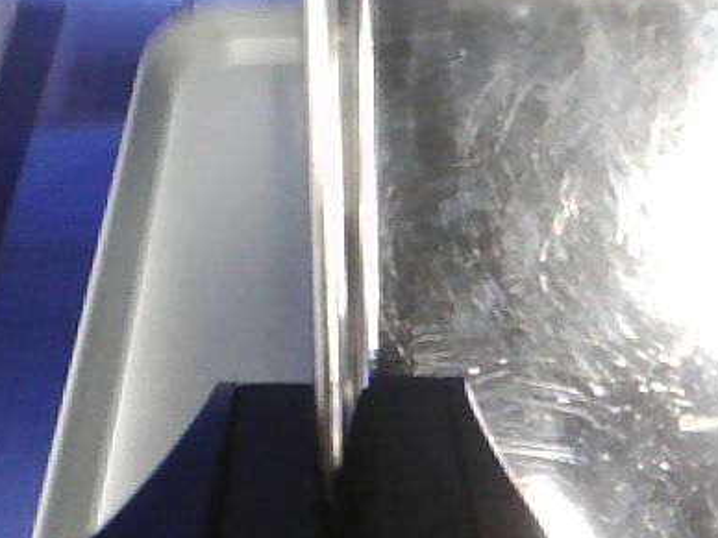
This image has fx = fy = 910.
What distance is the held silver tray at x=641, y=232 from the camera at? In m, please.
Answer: about 0.185 m
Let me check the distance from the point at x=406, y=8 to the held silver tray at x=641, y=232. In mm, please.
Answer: about 65 mm
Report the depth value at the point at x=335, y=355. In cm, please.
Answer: about 10.9 cm
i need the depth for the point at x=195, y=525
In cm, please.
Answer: about 8.2 cm
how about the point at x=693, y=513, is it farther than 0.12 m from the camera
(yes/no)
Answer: yes
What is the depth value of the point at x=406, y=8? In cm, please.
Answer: about 18.1 cm
